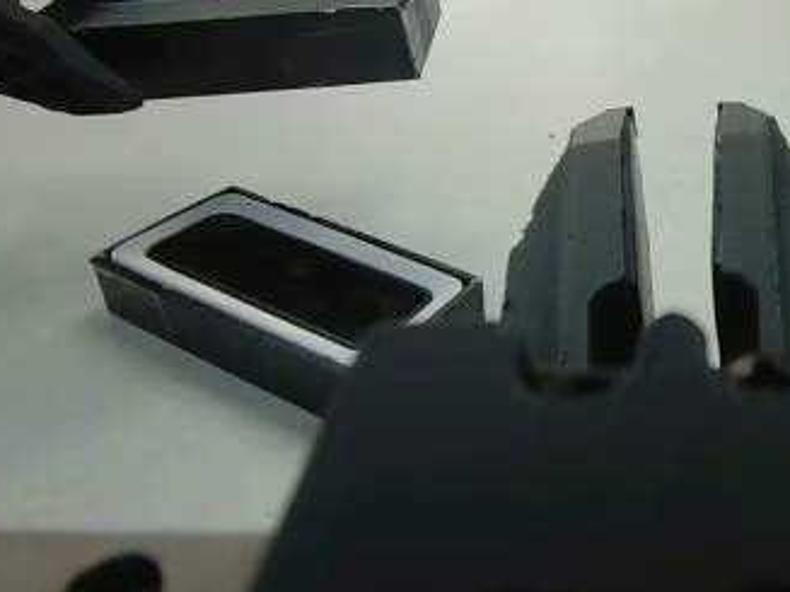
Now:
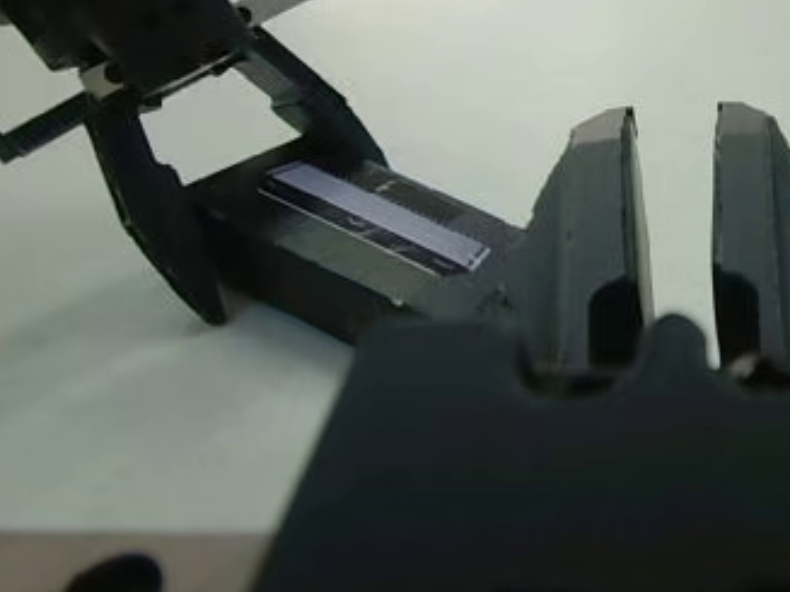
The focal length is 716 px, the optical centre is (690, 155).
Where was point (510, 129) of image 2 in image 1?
[504, 137]
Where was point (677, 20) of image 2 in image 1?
[676, 18]
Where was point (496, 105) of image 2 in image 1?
[488, 111]
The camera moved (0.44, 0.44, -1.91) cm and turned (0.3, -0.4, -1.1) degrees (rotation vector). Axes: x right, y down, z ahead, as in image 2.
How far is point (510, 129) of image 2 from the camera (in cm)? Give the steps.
In image 1: (504, 137)
Lens distortion: small
Corrected for the turn = (504, 137) rotated by (-0.3, 0.4, 1.1) degrees = (510, 137)
Disparity in y = 137 − 129 = 8 px, too small to triangulate
Estimated depth ≈ 31.9 cm
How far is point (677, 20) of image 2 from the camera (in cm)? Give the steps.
In image 1: (676, 18)
Lens distortion: small
Corrected for the turn = (676, 18) rotated by (-0.3, 0.4, 1.1) degrees = (684, 22)
Disparity in x = 684 − 677 = 7 px, too small to triangulate
Estimated depth ≈ 44.8 cm
